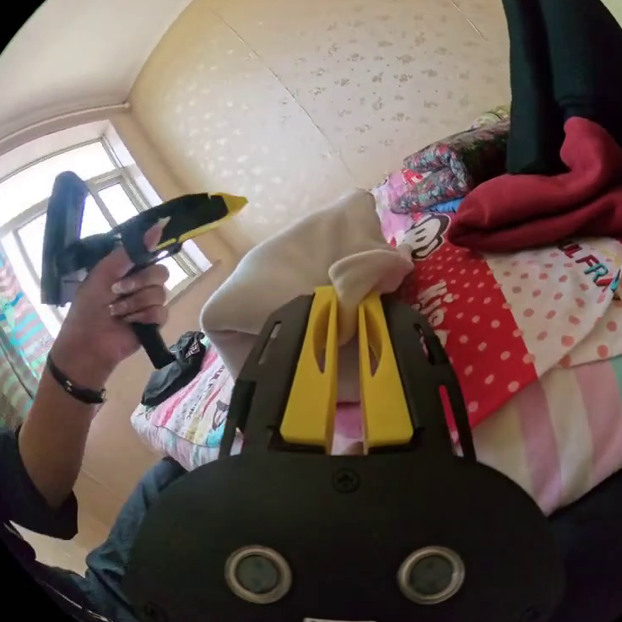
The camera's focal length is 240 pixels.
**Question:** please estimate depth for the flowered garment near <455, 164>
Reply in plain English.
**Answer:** Roughly 27.2 cm from the viewpoint.

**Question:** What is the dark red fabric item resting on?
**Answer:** The dark red fabric item is resting on the bed.

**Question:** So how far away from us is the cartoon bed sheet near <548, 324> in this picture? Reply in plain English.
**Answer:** It's 10.3 cm away.

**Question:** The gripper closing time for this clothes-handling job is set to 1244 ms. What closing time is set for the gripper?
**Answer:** 1244 ms

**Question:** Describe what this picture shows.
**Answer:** A person in a bedroom is using hand-held grippers, one of which is pinching a pale garment over a bed with colourful bedding and other clothes on it.

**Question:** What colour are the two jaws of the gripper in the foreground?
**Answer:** The two jaws are yellow.

